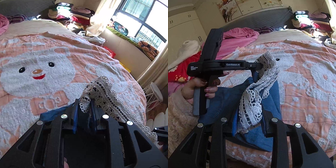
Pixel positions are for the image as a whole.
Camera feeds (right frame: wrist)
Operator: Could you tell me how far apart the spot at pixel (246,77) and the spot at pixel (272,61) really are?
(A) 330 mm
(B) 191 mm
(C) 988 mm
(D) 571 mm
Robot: B
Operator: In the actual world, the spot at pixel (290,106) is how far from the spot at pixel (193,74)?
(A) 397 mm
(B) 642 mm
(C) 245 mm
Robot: C
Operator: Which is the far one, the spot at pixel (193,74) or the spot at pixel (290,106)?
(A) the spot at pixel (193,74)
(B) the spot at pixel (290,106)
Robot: B
